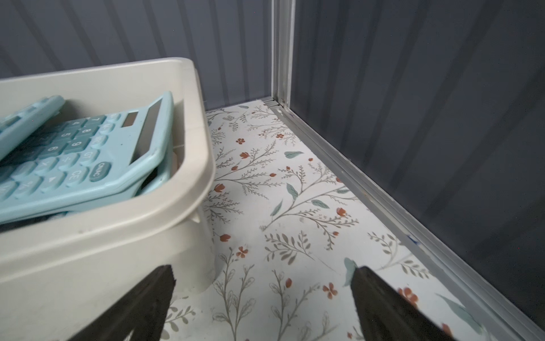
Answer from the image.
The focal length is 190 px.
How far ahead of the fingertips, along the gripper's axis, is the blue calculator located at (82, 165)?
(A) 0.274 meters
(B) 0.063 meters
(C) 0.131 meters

B

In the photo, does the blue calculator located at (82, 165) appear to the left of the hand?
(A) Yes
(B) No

A

